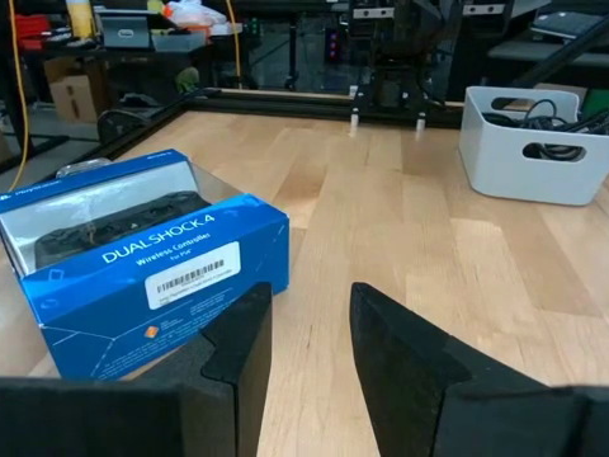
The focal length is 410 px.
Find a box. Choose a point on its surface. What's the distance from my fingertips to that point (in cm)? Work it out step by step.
Where the fingertips would meet: at (310, 304), depth: about 11.0 cm
Box: at (137, 258), depth: about 25.4 cm
Ahead = object depth - fingertip depth = 25.4 - 11.0 = 14.4 cm
Right of the fingertips: about -9.4 cm
Down from the fingertips: about -0.3 cm
Straight-line distance = sqrt(ahead^2 + right^2 + down^2) = sqrt(14.4^2 + (-9.4)^2 + (-0.3)^2) = 17.2 cm
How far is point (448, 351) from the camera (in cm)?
6.8
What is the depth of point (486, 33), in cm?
49.0
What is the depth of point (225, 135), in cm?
65.5
